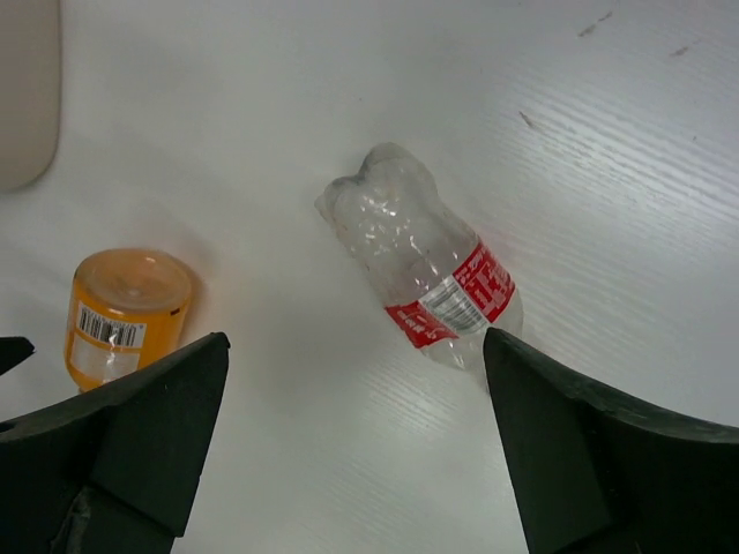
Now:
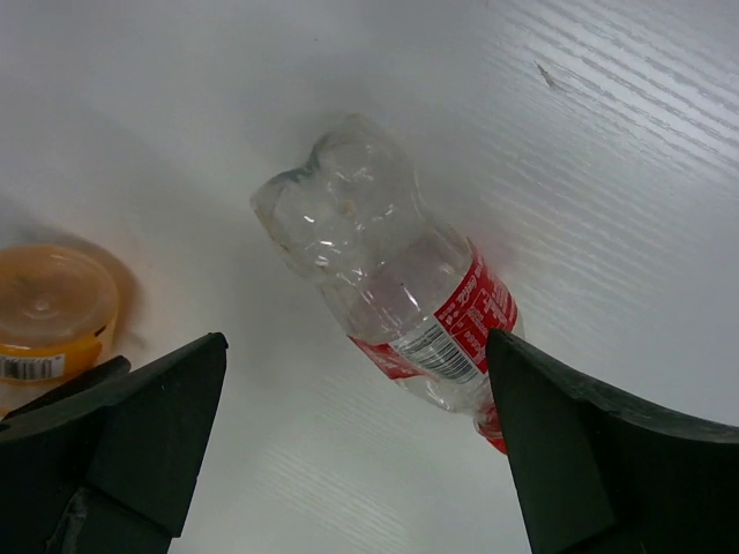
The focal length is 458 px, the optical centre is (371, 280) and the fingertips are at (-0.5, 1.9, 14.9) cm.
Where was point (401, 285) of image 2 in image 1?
[426, 256]
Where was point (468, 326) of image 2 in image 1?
[477, 285]
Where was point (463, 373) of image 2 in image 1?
[475, 322]
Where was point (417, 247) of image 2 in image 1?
[437, 230]
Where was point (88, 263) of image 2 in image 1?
[171, 266]
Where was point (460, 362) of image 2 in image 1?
[472, 313]
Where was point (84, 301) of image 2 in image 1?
[165, 291]
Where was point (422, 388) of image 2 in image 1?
[443, 352]
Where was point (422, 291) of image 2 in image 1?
[441, 262]
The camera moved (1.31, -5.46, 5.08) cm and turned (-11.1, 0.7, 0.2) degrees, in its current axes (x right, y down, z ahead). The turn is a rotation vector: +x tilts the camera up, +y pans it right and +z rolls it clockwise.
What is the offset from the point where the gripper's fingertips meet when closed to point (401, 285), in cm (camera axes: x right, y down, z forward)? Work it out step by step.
Match in image 1: (426, 256)
Lens distortion: small
With the camera's turn undone = (426, 256) rotated by (11.1, -0.7, -0.2) degrees = (422, 165)
Shift in y = 165 - 285 = -120 px
Pixels from centre = 165 - 280 = -115 px
Depth = (focal length * move down - pixels from centre * move ahead) / shift = (458 * (-5.46) - (-115) * 5.08) / (-120) = (-2500.68 - (-584.2)) / (-120) = -1916.48 / (-120) = 16.0 cm
Right of the camera = (x - centre x) * depth / focal length = (401 - 371) * 16.0 / 458 = 1.0 cm
Down from the camera = (y - centre y) * depth / focal length = (285 - 280) * 16.0 / 458 = 0.2 cm
Offset = (right, down, depth) - fingertips = (1.0, 0.2, 16.0) - (-0.5, 1.9, 14.9) = (1.5, -1.7, 1.1) cm
Would the fingertips close on that exact spot? no
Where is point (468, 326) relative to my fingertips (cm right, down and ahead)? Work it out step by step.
Match in image 1: (477, 285)
Lens distortion: small
With the camera's turn undone = (477, 285) rotated by (11.1, -0.7, -0.2) degrees = (473, 195)
Shift in y = 195 - 326 = -131 px
Pixels from centre = 195 - 280 = -85 px
Depth = (focal length * move down - pixels from centre * move ahead) / shift = (458 * (-5.46) - (-85) * 5.08) / (-131) = (-2500.68 - (-431.8)) / (-131) = -2068.88 / (-131) = 15.8 cm
Right of the camera = (x - centre x) * depth / focal length = (468 - 371) * 15.8 / 458 = 3.3 cm
Down from the camera = (y - centre y) * depth / focal length = (326 - 280) * 15.8 / 458 = 1.6 cm
Offset = (right, down, depth) - fingertips = (3.3, 1.6, 15.8) - (-0.5, 1.9, 14.9) = (3.8, -0.3, 0.9) cm
Would the fingertips close on that exact spot? maybe
